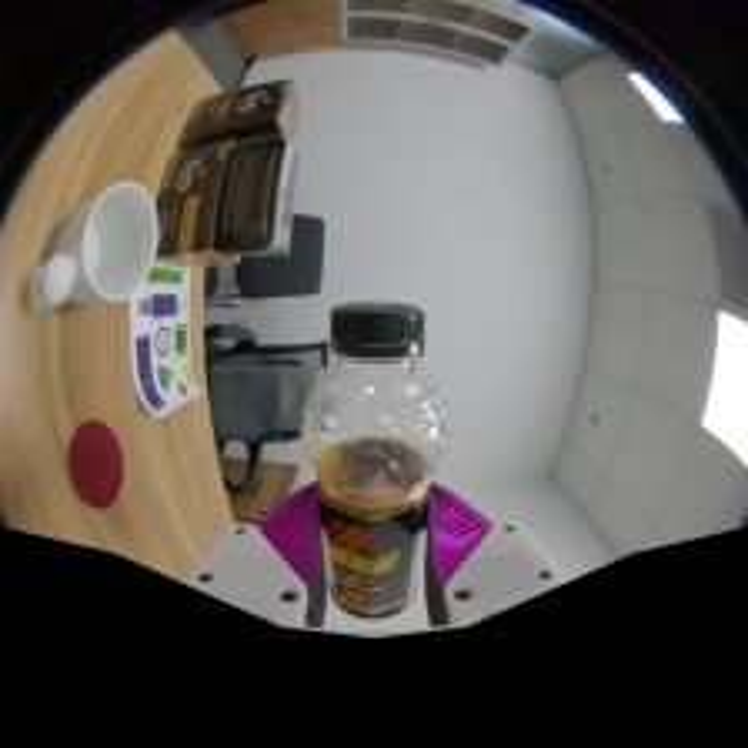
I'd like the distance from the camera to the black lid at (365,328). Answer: Its depth is about 0.09 m.
